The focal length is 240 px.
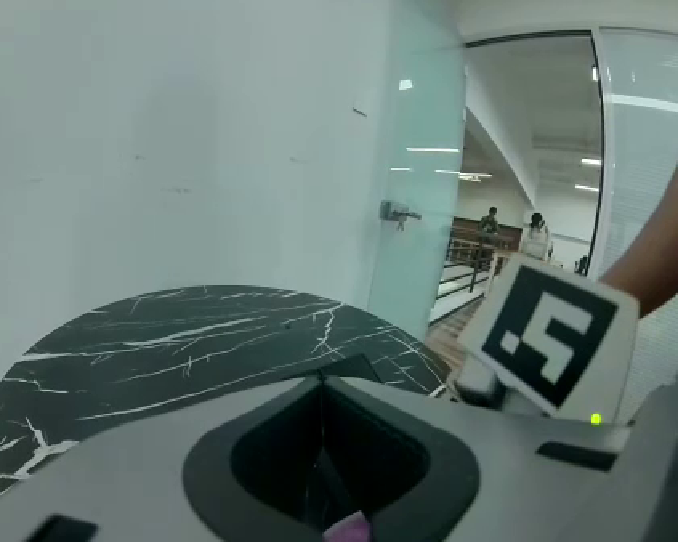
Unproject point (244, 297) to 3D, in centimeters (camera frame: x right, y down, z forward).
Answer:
(-26.5, 7.6, 64.7)

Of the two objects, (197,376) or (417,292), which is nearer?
(197,376)

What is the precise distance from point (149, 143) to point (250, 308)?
523 millimetres

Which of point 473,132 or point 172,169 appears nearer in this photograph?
point 172,169

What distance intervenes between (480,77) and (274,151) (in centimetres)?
249.3

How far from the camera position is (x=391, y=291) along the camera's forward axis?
4.218ft

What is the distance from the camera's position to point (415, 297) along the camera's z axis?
145.9cm

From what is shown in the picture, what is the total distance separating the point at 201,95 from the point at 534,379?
0.846m

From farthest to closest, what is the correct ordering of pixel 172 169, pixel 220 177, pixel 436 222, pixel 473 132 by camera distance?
pixel 473 132
pixel 436 222
pixel 220 177
pixel 172 169

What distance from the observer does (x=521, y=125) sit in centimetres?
293.0

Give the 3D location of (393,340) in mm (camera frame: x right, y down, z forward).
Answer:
(127, 162, 547)

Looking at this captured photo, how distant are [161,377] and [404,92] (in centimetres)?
140.1

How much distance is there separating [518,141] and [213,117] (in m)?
4.226

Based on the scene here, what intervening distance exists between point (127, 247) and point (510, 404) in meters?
0.781

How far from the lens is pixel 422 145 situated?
117.5 cm

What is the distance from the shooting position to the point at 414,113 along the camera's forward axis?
1.081 metres

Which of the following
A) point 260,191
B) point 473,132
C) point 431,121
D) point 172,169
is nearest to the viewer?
point 172,169

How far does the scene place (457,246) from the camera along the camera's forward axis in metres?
3.812

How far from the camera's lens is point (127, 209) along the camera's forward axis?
0.490 metres

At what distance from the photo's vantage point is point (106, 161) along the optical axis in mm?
421

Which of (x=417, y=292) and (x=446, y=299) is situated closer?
(x=417, y=292)

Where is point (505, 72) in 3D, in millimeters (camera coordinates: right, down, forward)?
(1966, -2244, 2010)

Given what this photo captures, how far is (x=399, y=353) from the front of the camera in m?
0.499
